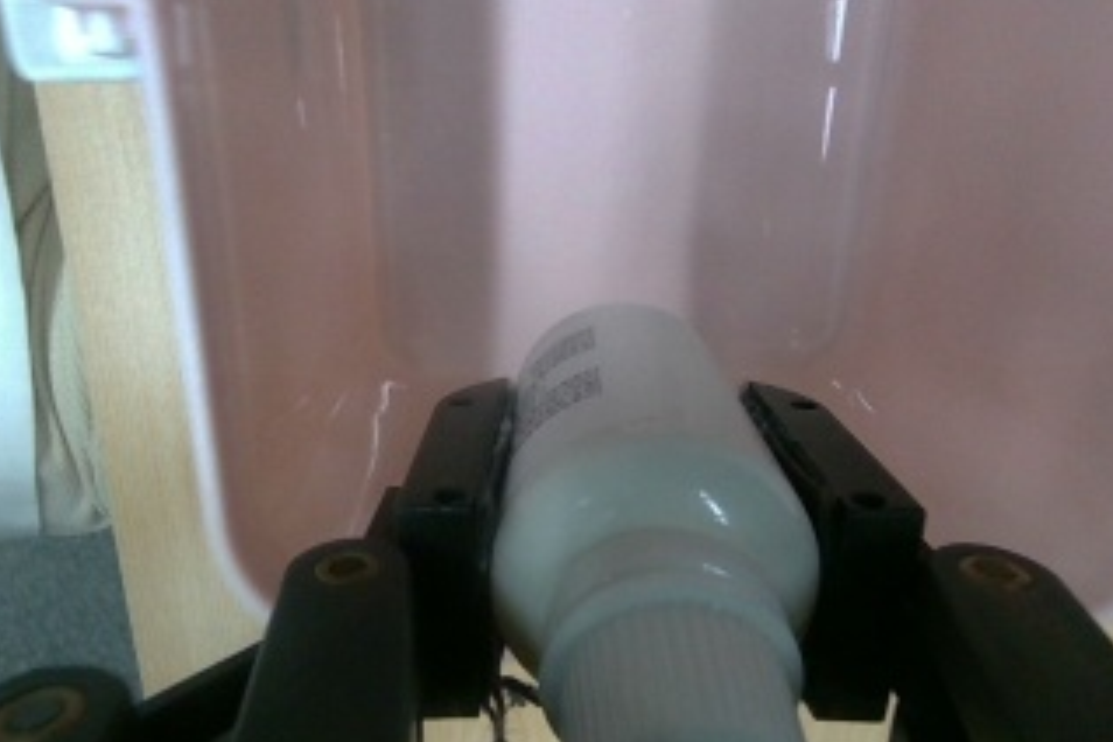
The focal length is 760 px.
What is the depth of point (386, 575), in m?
0.070
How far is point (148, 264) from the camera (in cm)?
21.9
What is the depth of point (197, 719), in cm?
6.7
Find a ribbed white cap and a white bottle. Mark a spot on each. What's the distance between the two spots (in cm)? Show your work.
Ribbed white cap: at (670, 701), depth ≈ 5.8 cm
White bottle: at (656, 551), depth ≈ 6.8 cm
Offset across the image ≈ 1.0 cm
Depth offset = 6.8 − 5.8 = 1.0 cm
Distance = √(offset across the image² + depth offset²) = √(1.0² + 1.0²) = 1.4 cm
